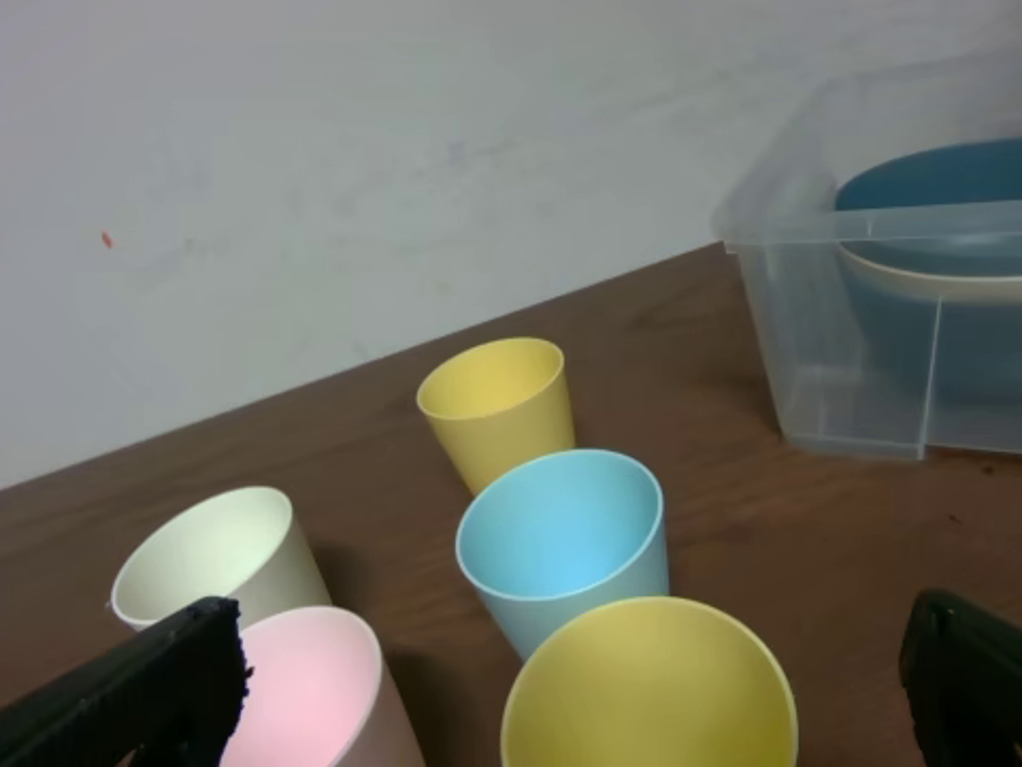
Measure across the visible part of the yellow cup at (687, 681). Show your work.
True span ~ 7.6 cm
Edge pixels: (516, 681), (786, 681)
Apparent span = 786 - 516 = 270 px
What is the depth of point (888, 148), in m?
0.443
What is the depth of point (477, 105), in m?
0.585
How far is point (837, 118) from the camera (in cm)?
43.7
